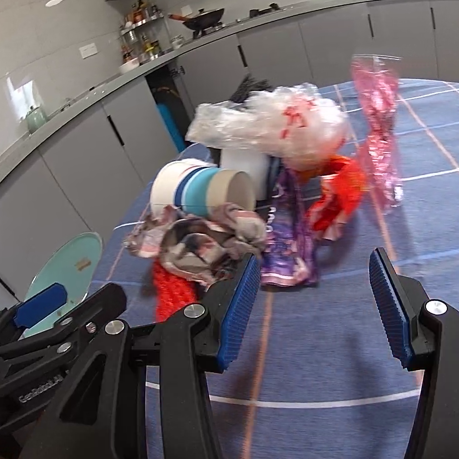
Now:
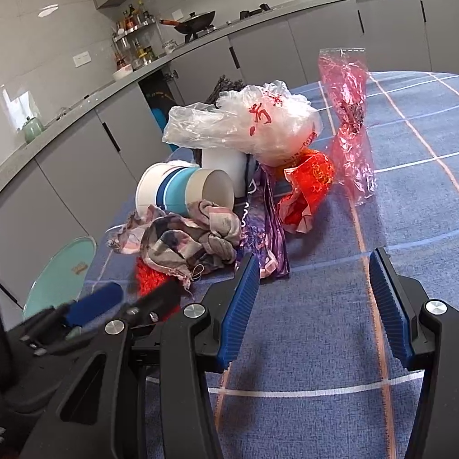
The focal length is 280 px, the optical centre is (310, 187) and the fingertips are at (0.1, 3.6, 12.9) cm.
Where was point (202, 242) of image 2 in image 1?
[227, 247]
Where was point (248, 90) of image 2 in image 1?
[281, 91]
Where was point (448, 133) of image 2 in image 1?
out of view
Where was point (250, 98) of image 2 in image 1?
[283, 100]
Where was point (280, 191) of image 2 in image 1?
[304, 196]
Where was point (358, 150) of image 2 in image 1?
[387, 159]
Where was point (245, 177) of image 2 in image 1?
[267, 180]
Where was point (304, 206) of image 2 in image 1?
[335, 213]
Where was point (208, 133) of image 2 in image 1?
[238, 134]
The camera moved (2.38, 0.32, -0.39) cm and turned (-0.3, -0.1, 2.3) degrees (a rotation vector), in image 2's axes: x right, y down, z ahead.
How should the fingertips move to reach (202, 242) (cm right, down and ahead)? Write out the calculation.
Match in image 1: (227, 247)
Lens distortion: too large to triangulate
Estimated depth ≈ 20.0 cm
Right of the camera ≈ -8.3 cm
Down from the camera ≈ 4.2 cm
From the fingertips = (right, down, depth) − fingertips = (-8.3, 4.2, 20.0) − (0.1, 3.6, 12.9) = (-8.4, 0.6, 7.1) cm
Between the fingers? no
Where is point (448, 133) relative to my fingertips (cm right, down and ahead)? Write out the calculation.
Match in image 1: out of view, so can't triangulate
Estimated depth ≈ 27.1 cm
Right of the camera ≈ 14.8 cm
Down from the camera ≈ -5.8 cm
From the fingertips = (right, down, depth) − fingertips = (14.8, -5.8, 27.1) − (0.1, 3.6, 12.9) = (14.7, -9.4, 14.2) cm
Between the fingers? no
